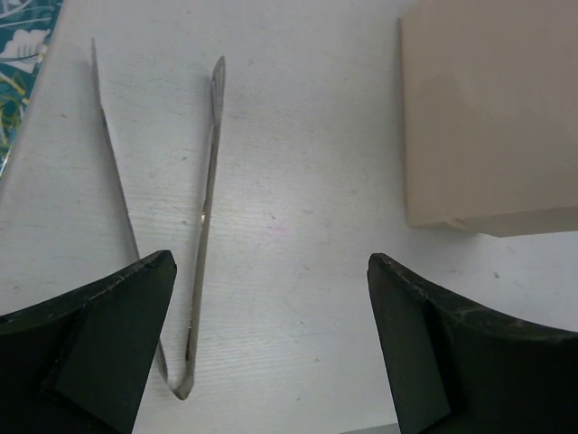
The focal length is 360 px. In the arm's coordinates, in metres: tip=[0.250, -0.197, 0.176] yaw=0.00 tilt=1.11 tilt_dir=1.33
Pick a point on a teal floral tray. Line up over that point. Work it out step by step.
Teal floral tray: pixel (27, 20)
Where the gripper would land: (190, 270)
Gap right in the image ~ -0.133 m
Gap up in the image ~ 0.185 m
Image right, in the arm's axes = (cos(yaw), sin(yaw)) = (cos(0.00), sin(0.00)) = (1.000, 0.000)
Image up, in the arm's axes = (-sin(yaw), cos(yaw)) = (0.000, 1.000)
Move = gap right * image right + gap up * image up = -0.133 * (1.000, 0.000) + 0.185 * (0.000, 1.000) = (-0.133, 0.185) m
Target = tip + move = (0.250, -0.197) + (-0.133, 0.185) = (0.117, -0.012) m
Length of the move = sqrt((-0.133)**2 + 0.185**2) = 0.228 m
Lined up to begin with (within 0.02 m)? 0.228 >= 0.02, so no
